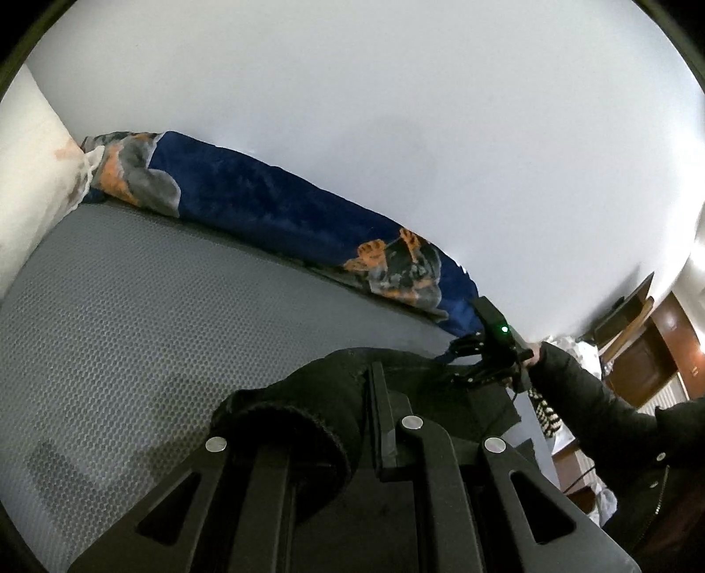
Check which of the surface at (294, 199) and the grey textured mattress located at (132, 331) is farther from the camera.
Answer:
the surface at (294, 199)
Check which of the surface at (430, 336) and the white wall located at (397, 132) is farther from the camera.
Answer:
the surface at (430, 336)
Check which of the surface at (534, 425) and the surface at (301, 314) is farther from the camera.
Answer:
the surface at (534, 425)
Check which of the surface at (402, 226) and the surface at (343, 236) is farther from the camera.
Answer:
the surface at (402, 226)
Give the depth of the surface at (275, 319) relative to the camera. In meters, please. Round it.
Answer:
0.31 m
Checking: how far is the white wall located at (397, 132) from the grey textured mattress located at (132, 331)? In meters, please. Round it.
Answer:
0.43 m
Checking: how far is the surface at (294, 199) from the surface at (534, 425)? In meters, please. Round it.
Answer:
0.86 m
